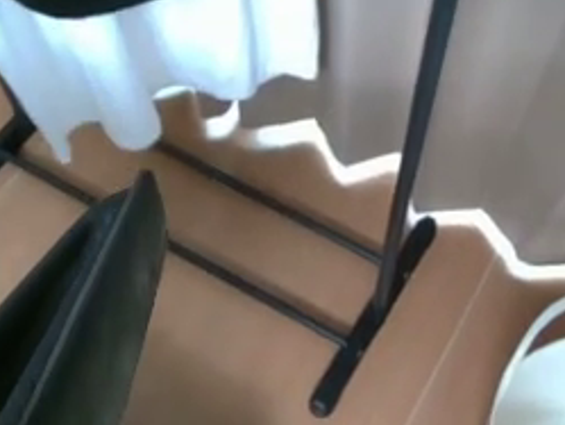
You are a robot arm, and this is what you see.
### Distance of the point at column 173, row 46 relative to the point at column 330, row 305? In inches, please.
about 19.6 in

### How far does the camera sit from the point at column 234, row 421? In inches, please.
about 45.2 in

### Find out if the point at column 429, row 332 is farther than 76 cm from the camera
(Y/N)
Y

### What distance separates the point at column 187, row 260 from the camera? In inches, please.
about 50.8 in

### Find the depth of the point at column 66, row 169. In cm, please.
about 137.3 cm

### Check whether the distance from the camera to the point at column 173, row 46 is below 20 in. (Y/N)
N

